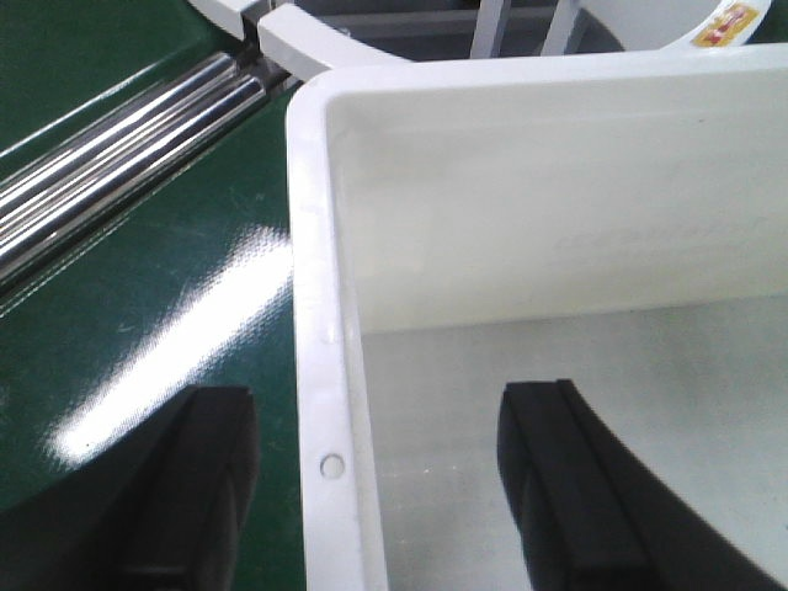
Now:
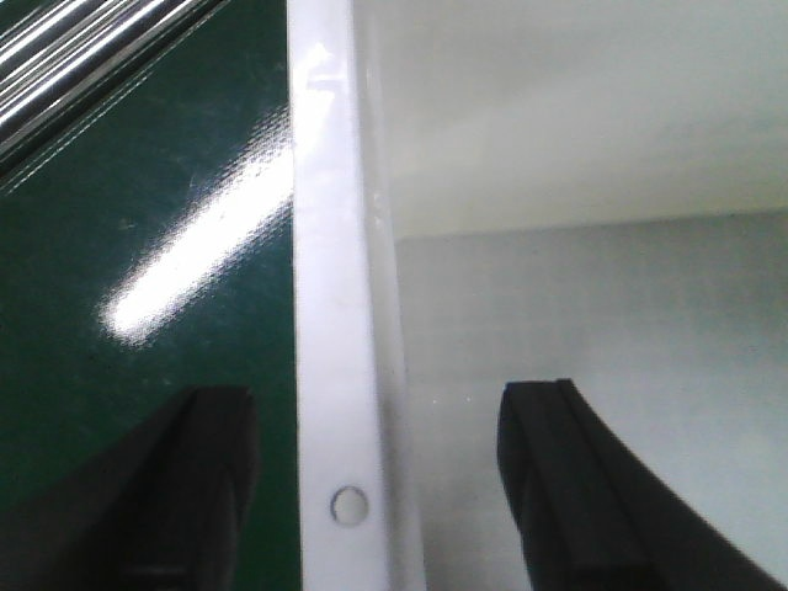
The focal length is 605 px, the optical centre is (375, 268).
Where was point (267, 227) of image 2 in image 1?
[248, 327]
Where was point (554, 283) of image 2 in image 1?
[491, 369]
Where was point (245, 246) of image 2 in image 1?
[228, 344]
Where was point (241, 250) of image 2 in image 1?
[225, 347]
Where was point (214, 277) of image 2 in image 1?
[200, 371]
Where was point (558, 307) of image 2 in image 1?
[495, 388]
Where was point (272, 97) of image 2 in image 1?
[253, 221]
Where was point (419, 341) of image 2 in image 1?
[379, 422]
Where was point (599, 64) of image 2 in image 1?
[500, 195]
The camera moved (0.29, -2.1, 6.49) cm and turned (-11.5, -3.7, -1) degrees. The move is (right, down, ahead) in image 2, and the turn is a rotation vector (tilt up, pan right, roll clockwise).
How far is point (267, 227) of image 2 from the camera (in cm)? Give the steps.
Same point in image 1: (248, 327)
Lens distortion: small
With the camera's turn undone = (248, 327) rotated by (11.5, 3.7, 1) degrees = (288, 203)
Disparity in y = 203 - 227 = -24 px
Pixels from centre = 203 - 268 = -65 px
Depth = (focal length × move down - pixels from centre × move ahead) / disparity = (605 × (-2.1) - (-65) × 6.49) / (-24) = (-1270.5 - (-421.85)) / (-24) = -848.65 / (-24) = 35.4 cm
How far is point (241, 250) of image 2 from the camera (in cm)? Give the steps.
Same point in image 1: (225, 347)
Lens distortion: small
With the camera's turn undone = (225, 347) rotated by (11.5, 3.7, 1) degrees = (266, 223)
Disparity in y = 223 - 250 = -27 px
Pixels from centre = 223 - 268 = -45 px
Depth = (focal length × move down - pixels from centre × move ahead) / disparity = (605 × (-2.1) - (-45) × 6.49) / (-27) = (-1270.5 - (-292.05)) / (-27) = -978.45 / (-27) = 36.2 cm
